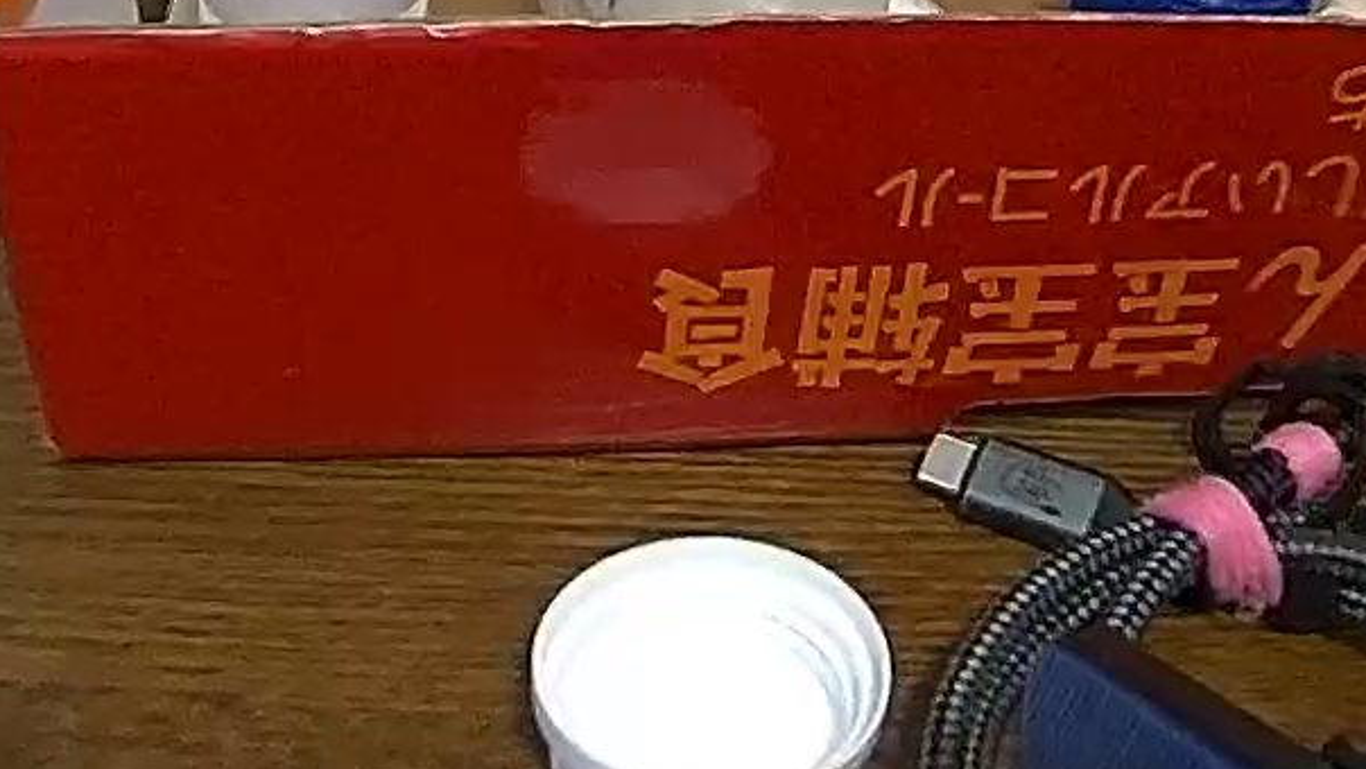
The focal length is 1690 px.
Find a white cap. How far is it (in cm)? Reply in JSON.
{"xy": [706, 681], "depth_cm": 18.4}
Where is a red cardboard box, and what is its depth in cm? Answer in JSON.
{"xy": [480, 222], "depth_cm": 21.7}
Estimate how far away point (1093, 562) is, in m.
0.199
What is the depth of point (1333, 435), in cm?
20.2
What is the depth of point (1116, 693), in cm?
11.9
